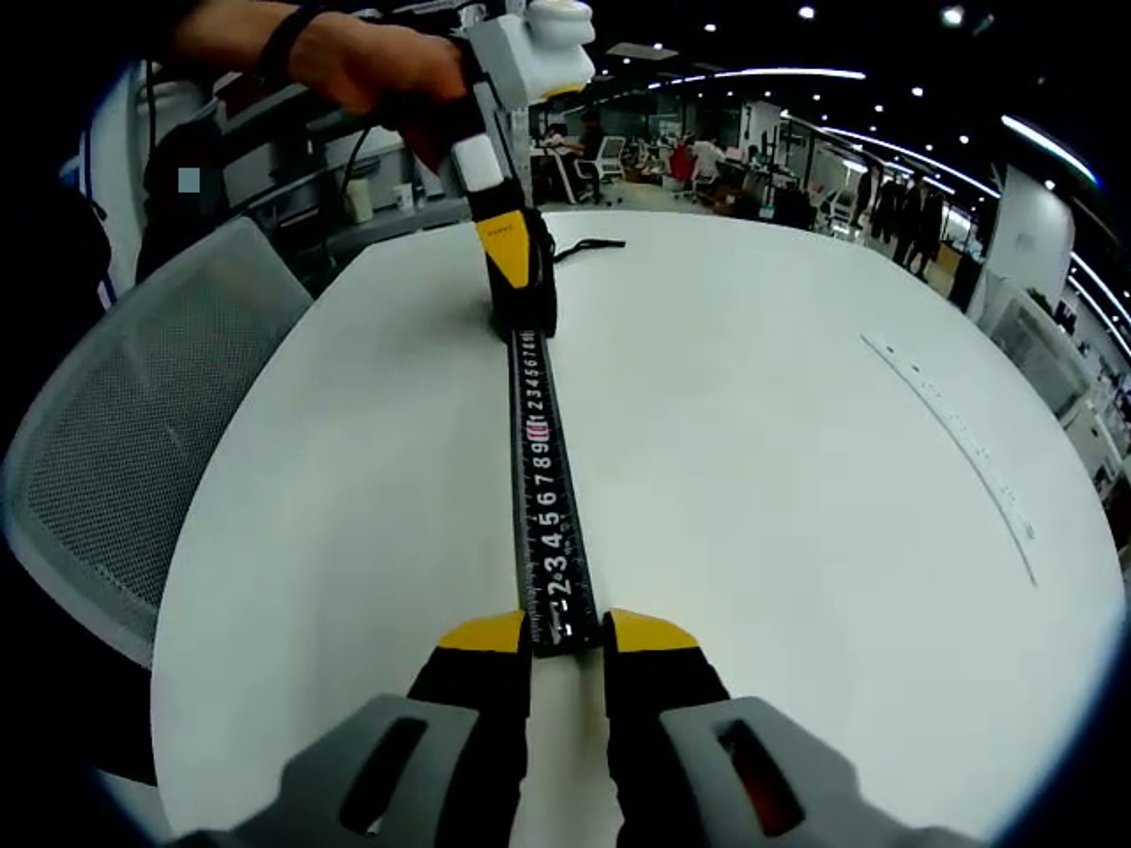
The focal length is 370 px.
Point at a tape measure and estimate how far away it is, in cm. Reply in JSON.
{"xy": [555, 583], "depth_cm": 11.9}
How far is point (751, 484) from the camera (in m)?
0.170
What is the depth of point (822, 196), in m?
3.489
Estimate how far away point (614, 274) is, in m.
0.350
